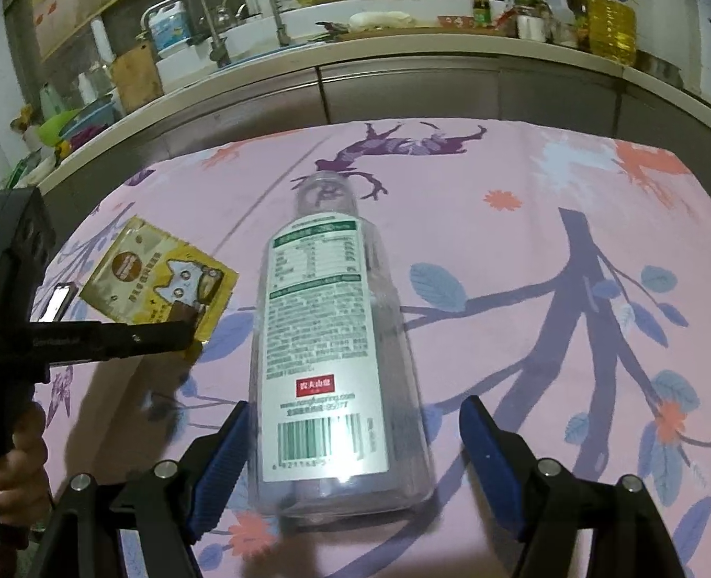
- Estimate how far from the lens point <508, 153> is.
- About 29.4 centimeters
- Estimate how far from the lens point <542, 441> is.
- About 11.7 centimeters
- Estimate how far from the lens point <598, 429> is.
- About 11.1 centimeters
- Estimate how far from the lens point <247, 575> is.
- About 10.0 centimeters
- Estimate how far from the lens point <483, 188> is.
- About 25.0 centimeters
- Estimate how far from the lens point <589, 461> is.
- About 10.3 centimeters
